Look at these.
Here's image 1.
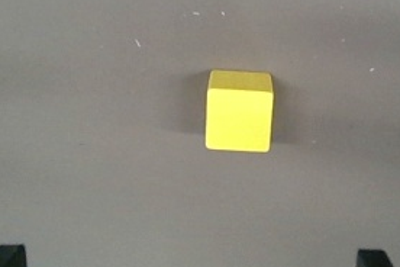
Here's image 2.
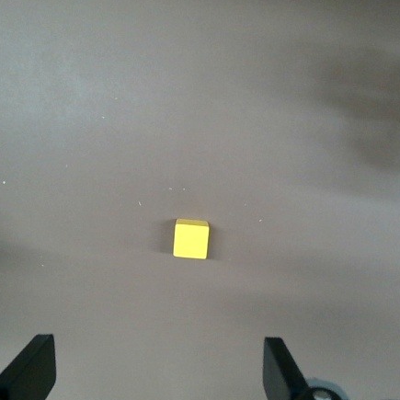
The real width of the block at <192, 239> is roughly 5 cm.
